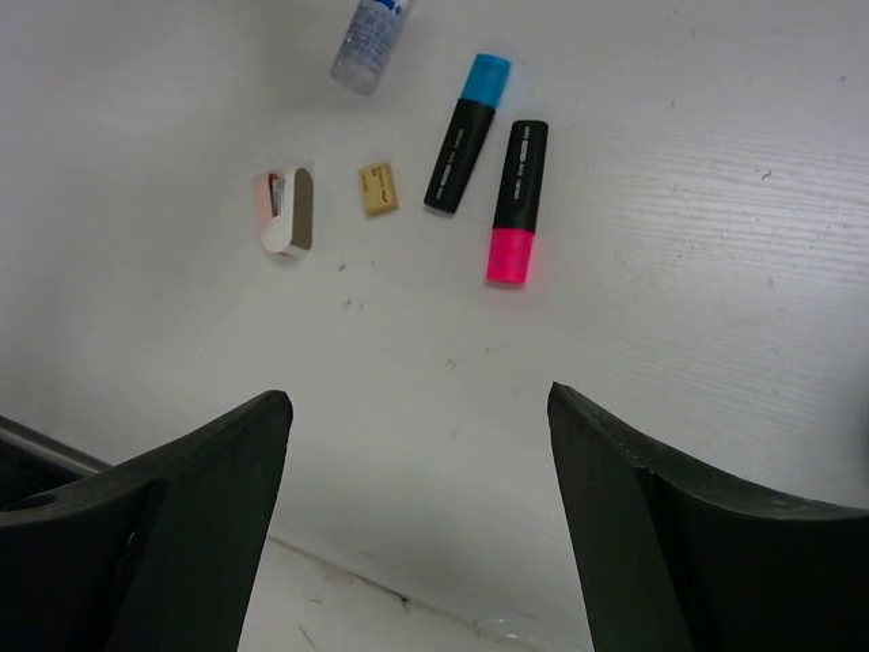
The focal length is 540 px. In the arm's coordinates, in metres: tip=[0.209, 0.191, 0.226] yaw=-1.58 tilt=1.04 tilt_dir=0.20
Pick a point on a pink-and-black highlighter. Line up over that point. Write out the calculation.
Pink-and-black highlighter: at (513, 227)
Going straight down, the gripper lands at: (537, 398)
Gap right in the picture ≈ -0.007 m
Gap up in the picture ≈ 0.107 m
Picture right, in the arm's axes = (cos(yaw), sin(yaw)) = (cos(-1.58), sin(-1.58)) = (-0.009, -1.000)
Picture up, in the arm's axes = (-sin(yaw), cos(yaw)) = (1.000, -0.009)
Move = gap right × picture right + gap up × picture up = -0.007 × (-0.009, -1.000) + 0.107 × (1.000, -0.009) = (0.107, 0.006) m
New position = tip + move = (0.209, 0.191) + (0.107, 0.006) = (0.316, 0.197) m
Length of the move = √(0.107² + 0.006²) = 0.107 m
Lined up before moving (within 0.02 m)? 0.107 ≥ 0.02, so no
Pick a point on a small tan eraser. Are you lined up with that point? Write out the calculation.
Small tan eraser: at (375, 177)
Going straight down, the gripper lands at: (537, 398)
Gap right in the picture ≈ -0.102 m
Gap up in the picture ≈ 0.154 m
Picture right, in the arm's axes = (cos(yaw), sin(yaw)) = (cos(-1.58), sin(-1.58)) = (-0.009, -1.000)
Picture up, in the arm's axes = (-sin(yaw), cos(yaw)) = (1.000, -0.009)
Move = gap right × picture right + gap up × picture up = -0.102 × (-0.009, -1.000) + 0.154 × (1.000, -0.009) = (0.155, 0.101) m
New position = tip + move = (0.209, 0.191) + (0.155, 0.101) = (0.364, 0.292) m
Length of the move = √(0.155² + 0.101²) = 0.185 m
Lined up (within 0.02 m)? 0.185 ≥ 0.02, so no
